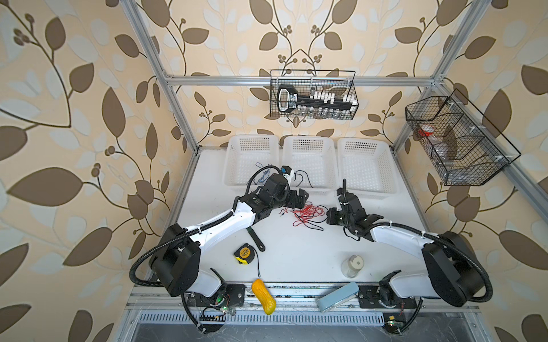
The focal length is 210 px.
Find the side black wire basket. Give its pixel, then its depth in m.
(466, 150), 0.736 m
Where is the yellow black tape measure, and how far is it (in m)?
(246, 253), 0.819 m
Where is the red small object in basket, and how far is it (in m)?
(427, 134), 0.827 m
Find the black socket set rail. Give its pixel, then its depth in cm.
(289, 99), 85.4 cm
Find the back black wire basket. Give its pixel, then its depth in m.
(294, 93), 0.832 m
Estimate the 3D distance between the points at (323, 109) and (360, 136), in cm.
41.0
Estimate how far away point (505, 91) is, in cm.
65.1
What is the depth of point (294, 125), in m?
1.14
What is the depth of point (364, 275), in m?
0.80
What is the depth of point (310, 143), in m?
1.15
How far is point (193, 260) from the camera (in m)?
0.42
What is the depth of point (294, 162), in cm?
116.1
